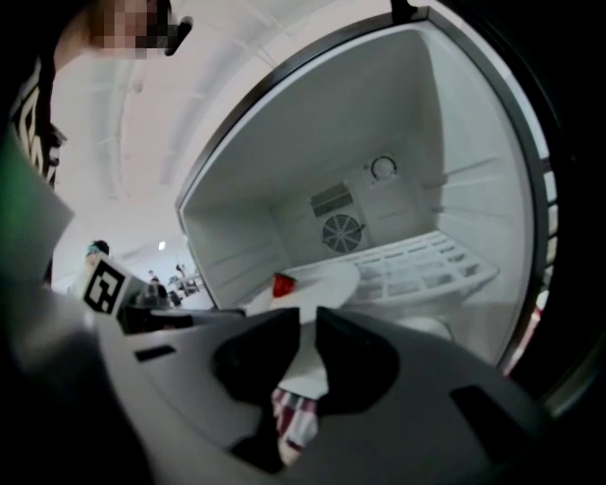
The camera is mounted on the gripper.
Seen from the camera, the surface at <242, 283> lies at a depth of 10.2 in.
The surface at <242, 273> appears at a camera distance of 10.5 in.
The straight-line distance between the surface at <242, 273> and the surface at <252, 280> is 1.0 in.
